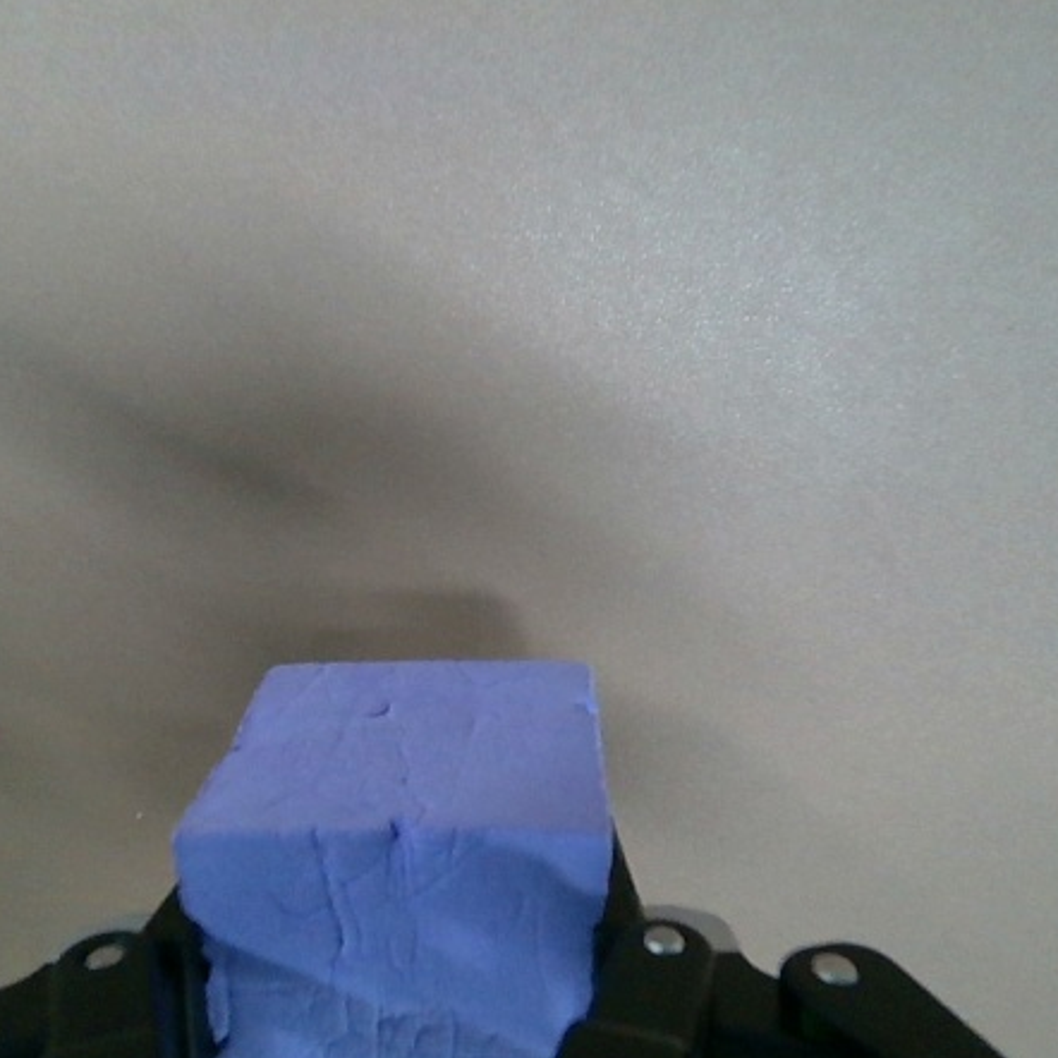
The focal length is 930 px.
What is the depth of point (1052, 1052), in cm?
23.5
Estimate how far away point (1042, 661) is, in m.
0.215
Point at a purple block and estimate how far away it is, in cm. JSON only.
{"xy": [393, 846], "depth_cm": 13.4}
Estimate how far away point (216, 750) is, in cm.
23.0
